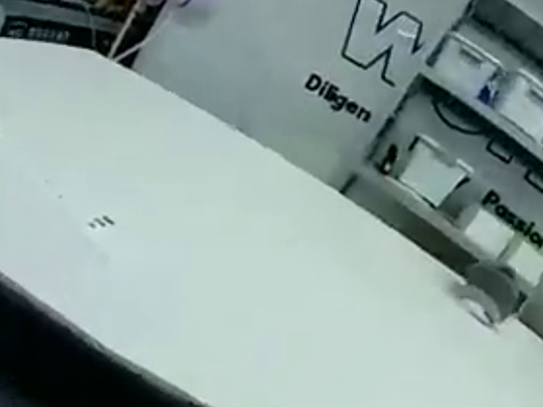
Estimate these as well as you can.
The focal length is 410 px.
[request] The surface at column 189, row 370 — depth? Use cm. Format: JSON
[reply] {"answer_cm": 22.2}
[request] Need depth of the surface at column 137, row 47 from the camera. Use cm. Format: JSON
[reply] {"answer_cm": 268.8}
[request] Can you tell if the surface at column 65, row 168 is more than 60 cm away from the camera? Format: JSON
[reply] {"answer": false}
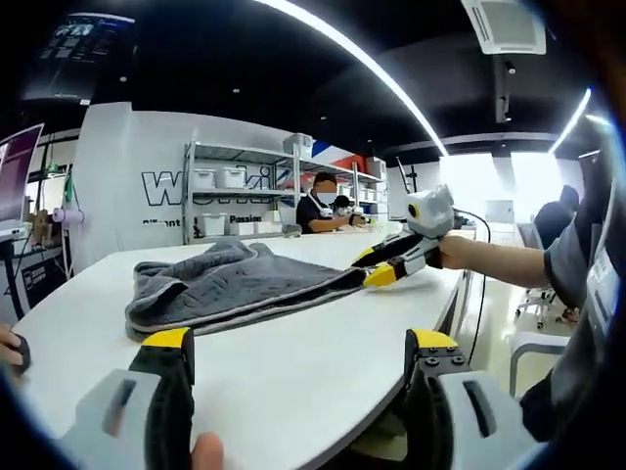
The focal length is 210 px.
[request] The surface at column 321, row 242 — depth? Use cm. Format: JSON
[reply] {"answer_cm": 103.4}
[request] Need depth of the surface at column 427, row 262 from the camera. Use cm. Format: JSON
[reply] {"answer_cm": 31.3}
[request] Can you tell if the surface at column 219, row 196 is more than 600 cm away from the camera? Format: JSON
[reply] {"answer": false}
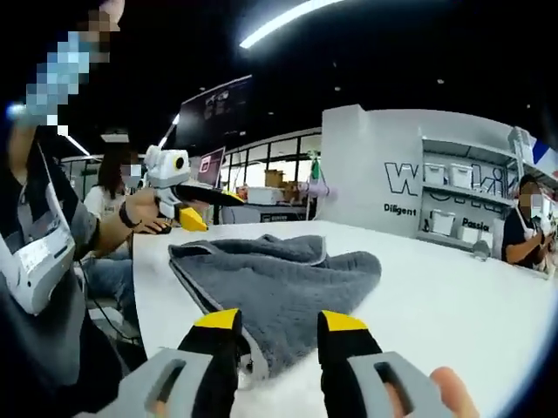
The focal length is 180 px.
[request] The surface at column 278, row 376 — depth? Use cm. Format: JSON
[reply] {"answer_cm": 12.2}
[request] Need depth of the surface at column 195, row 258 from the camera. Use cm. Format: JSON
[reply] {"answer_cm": 33.7}
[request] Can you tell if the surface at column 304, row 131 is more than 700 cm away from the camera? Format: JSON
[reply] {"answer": false}
